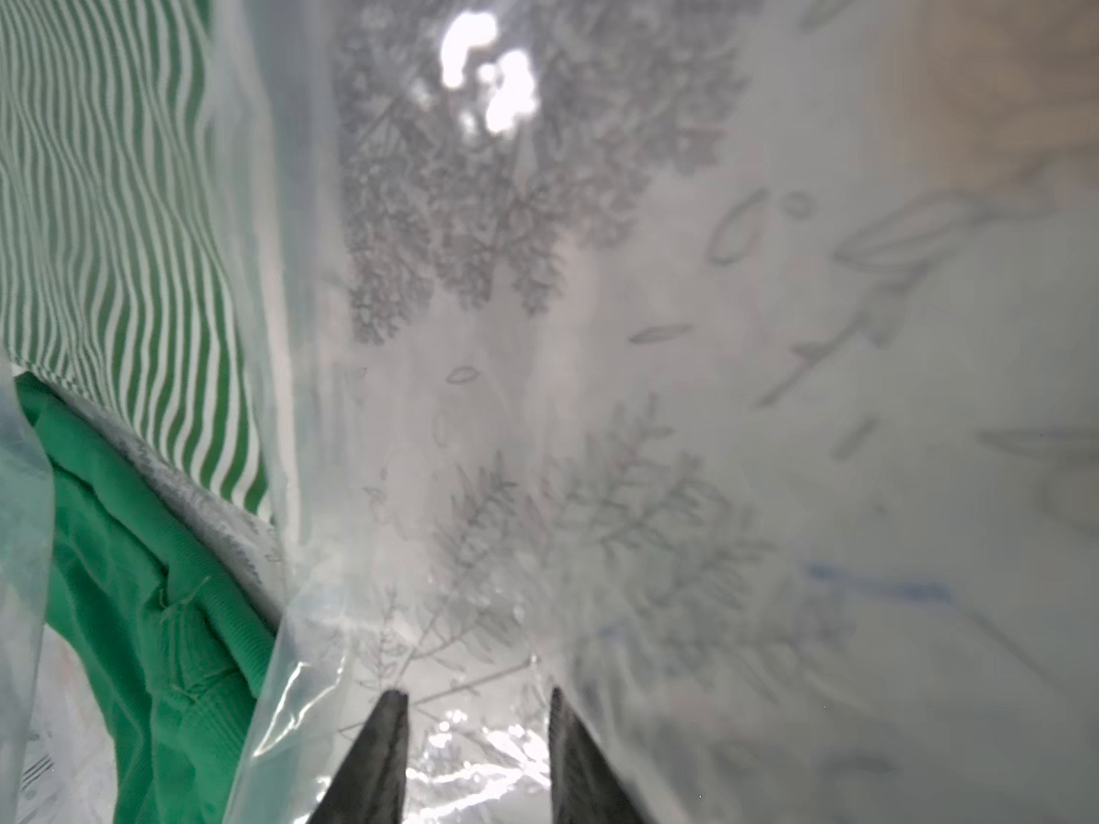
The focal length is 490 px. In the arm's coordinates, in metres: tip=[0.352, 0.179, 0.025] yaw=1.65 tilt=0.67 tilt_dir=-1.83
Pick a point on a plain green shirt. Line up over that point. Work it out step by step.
Plain green shirt: pixel (147, 605)
Where the gripper would land: (514, 679)
Error right in the image: about -0.156 m
Error up in the image: about -0.035 m, ignoring height (the point only appears above the landing spot because of the viewpoint)
Image right, in the arm's axes = (cos(yaw), sin(yaw)) = (cos(1.65), sin(1.65)) = (-0.079, 0.997)
Image up, in the arm's axes = (-sin(yaw), cos(yaw)) = (-0.997, -0.079)
Move = error right * image right + error up * image up = -0.156 * (-0.079, 0.997) + (-0.035) * (-0.997, -0.079) = (0.047, -0.153) m
Goal = tip + move = (0.352, 0.179) + (0.047, -0.153) = (0.399, 0.026) m
Distance to move = sqrt(0.047^2 + (-0.153)^2) = 0.160 m
Lined up already (within 0.02 m)? 0.160 >= 0.02, so no
